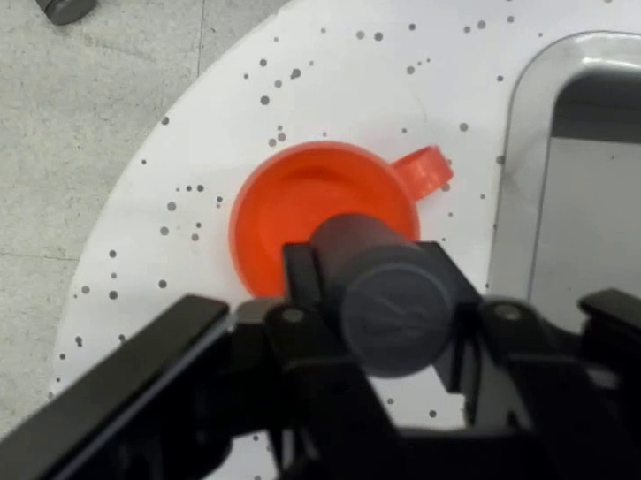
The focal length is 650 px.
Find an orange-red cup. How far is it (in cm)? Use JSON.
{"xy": [320, 180], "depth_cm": 23.2}
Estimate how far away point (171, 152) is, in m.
0.240
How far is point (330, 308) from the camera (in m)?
0.136
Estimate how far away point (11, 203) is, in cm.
82.8
